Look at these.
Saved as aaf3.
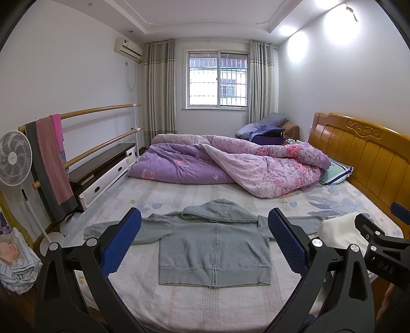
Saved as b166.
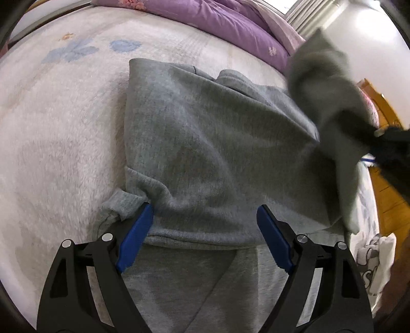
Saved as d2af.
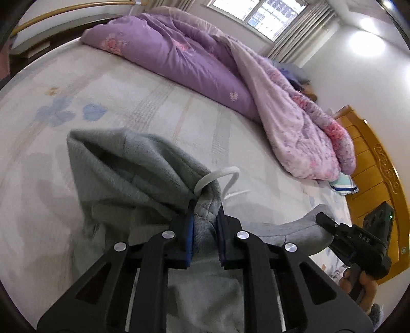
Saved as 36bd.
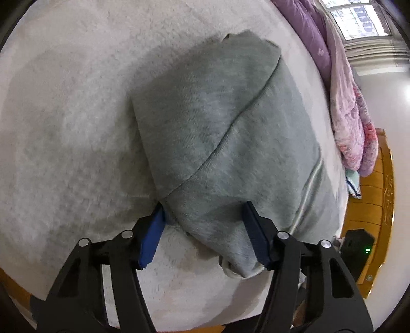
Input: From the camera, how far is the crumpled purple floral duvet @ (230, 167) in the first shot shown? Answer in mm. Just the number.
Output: 1101
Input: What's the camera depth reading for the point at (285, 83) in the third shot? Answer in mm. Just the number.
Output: 748
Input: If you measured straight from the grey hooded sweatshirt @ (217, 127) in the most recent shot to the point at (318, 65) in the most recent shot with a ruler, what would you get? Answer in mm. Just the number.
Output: 747
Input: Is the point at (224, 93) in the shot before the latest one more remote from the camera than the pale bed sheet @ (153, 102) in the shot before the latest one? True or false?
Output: True.
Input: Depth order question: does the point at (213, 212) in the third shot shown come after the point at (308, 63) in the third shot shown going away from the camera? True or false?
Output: False.
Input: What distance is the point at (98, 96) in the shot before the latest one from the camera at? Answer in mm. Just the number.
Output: 271
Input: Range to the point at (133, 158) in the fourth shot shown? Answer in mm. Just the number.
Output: 104
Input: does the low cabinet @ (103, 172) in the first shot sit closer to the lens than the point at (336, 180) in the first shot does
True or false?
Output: False.
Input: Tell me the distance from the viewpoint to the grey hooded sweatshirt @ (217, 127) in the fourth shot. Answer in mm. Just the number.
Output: 97
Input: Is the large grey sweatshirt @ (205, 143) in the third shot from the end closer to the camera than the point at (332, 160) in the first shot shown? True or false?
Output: True.
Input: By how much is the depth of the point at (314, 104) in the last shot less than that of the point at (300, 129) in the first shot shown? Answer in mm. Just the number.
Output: 1977
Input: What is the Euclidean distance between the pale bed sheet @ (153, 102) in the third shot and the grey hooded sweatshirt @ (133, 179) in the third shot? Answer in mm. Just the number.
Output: 309
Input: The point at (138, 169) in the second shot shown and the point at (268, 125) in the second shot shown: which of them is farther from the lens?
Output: point at (268, 125) in the second shot shown
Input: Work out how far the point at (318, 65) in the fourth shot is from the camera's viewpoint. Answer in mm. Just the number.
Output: 449
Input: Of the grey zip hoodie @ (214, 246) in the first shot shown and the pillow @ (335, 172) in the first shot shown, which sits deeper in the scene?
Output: pillow
